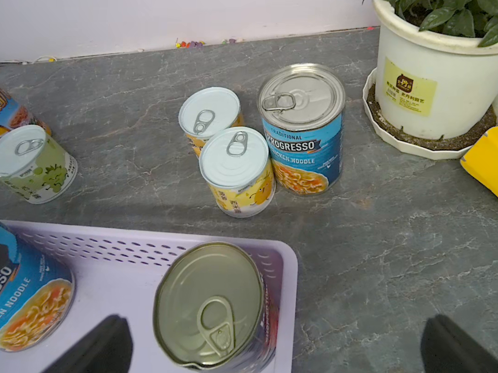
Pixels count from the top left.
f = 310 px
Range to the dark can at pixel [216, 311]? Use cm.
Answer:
19.9 cm
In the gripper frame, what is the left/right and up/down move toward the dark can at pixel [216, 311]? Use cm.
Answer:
3.7 cm to the left / 8.3 cm down
